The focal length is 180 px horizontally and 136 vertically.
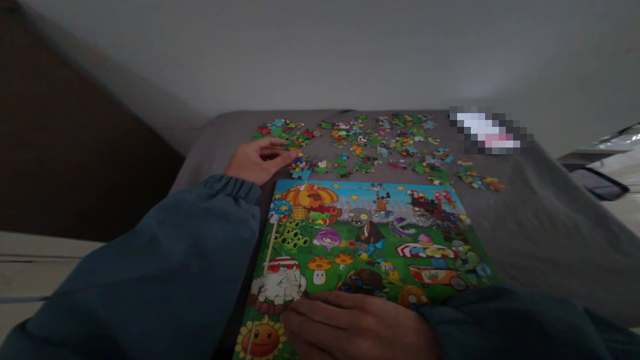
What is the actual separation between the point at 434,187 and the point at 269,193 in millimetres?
279

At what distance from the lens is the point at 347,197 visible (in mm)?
294

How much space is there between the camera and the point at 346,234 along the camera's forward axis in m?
0.25

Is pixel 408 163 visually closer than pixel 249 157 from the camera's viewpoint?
No

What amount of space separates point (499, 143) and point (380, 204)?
33.1cm

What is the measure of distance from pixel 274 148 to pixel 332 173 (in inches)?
4.52

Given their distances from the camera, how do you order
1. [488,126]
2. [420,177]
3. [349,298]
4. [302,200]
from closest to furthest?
[349,298] → [302,200] → [420,177] → [488,126]

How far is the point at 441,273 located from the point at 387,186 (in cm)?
16.9

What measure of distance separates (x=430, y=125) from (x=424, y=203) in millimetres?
263

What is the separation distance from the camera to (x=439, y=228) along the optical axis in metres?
0.27

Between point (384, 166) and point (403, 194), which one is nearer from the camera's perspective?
point (403, 194)

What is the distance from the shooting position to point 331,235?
0.825ft

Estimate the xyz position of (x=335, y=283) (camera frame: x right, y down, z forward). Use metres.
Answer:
(0.018, 0.164, 0.215)

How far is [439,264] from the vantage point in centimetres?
23.4

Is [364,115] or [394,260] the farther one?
[364,115]

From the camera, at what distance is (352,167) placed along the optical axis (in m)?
0.34

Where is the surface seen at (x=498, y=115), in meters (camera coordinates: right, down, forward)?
(0.372, -0.179, 0.395)

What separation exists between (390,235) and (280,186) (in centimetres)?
19.4

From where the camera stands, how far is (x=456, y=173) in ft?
1.11

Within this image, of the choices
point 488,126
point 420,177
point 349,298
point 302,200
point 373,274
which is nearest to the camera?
point 349,298

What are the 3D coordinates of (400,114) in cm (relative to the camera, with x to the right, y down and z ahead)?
(19.0, -20.5, 44.1)

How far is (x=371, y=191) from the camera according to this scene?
1.001 feet

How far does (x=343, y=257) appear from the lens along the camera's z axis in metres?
0.23
